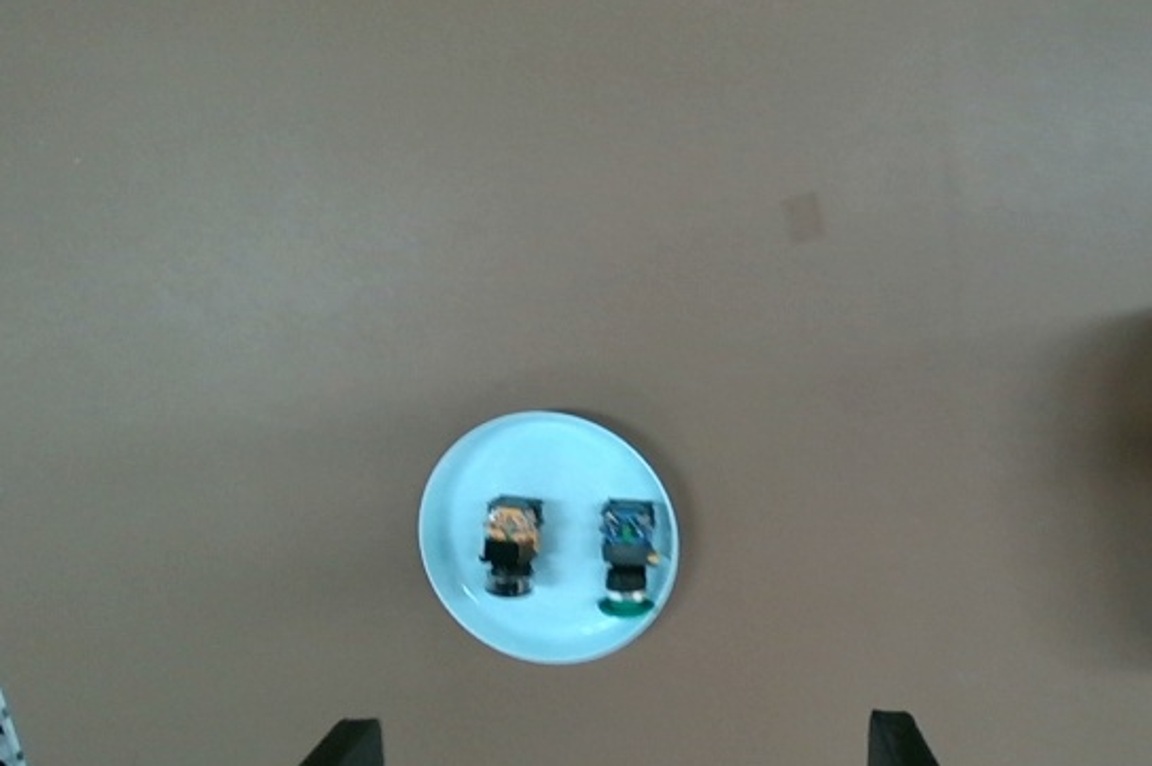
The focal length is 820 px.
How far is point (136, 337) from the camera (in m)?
0.60
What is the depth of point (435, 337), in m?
0.58
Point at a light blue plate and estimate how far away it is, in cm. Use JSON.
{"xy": [558, 458], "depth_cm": 58.0}
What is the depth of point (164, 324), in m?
0.59
